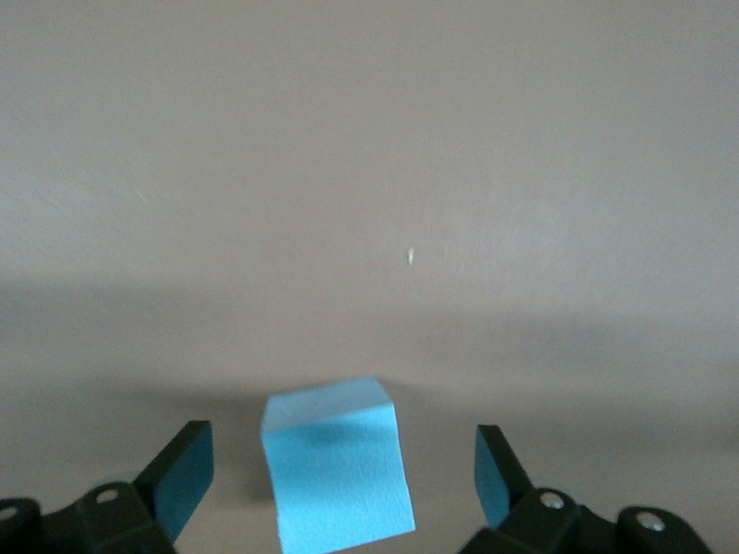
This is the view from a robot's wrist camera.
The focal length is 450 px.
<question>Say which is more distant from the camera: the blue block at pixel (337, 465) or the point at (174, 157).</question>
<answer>the point at (174, 157)</answer>
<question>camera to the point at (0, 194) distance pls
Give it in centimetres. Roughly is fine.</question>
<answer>about 21 centimetres</answer>
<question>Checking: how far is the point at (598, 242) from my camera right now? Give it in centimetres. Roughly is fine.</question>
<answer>about 25 centimetres</answer>
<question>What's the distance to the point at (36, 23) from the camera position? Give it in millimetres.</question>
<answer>about 211 millimetres</answer>
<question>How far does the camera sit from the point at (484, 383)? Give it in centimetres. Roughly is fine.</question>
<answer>about 24 centimetres</answer>
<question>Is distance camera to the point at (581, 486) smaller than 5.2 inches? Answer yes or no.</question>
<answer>no</answer>
